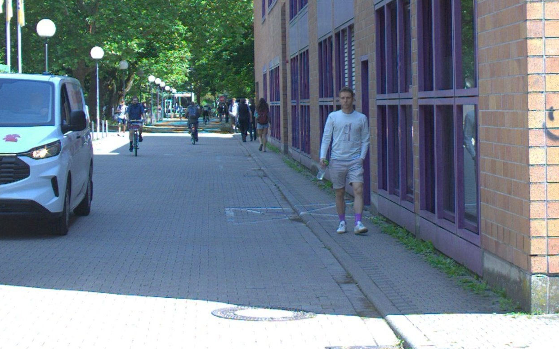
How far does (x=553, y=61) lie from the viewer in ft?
35.0

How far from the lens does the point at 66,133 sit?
714 inches

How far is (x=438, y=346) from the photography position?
32.9 feet

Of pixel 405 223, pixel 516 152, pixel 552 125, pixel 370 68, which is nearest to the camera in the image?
pixel 552 125

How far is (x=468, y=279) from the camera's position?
13.5 metres

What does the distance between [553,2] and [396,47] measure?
32.3 ft

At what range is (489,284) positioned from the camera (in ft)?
42.0

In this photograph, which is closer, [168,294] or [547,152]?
[547,152]

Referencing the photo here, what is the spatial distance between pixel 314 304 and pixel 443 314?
133cm

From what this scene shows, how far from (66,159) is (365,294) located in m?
5.88

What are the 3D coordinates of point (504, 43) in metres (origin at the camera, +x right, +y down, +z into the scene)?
(1.74, -1.01, 11.90)

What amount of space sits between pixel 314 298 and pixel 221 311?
3.98 ft

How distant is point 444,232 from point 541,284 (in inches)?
184

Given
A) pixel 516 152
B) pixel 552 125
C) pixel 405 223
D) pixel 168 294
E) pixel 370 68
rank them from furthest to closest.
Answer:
pixel 370 68
pixel 405 223
pixel 168 294
pixel 516 152
pixel 552 125

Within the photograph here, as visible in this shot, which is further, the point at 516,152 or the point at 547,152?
the point at 516,152

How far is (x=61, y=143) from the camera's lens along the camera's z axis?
17883 millimetres

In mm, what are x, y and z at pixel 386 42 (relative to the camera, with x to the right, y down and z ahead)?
(1423, -1745, 20455)

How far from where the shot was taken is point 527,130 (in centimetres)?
1108

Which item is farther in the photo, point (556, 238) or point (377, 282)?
point (377, 282)

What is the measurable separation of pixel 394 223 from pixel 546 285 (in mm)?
9279

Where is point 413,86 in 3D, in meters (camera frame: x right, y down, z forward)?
(1.56, -1.03, 17.96)

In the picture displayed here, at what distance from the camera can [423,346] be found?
10.1m

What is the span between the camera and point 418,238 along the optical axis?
691 inches
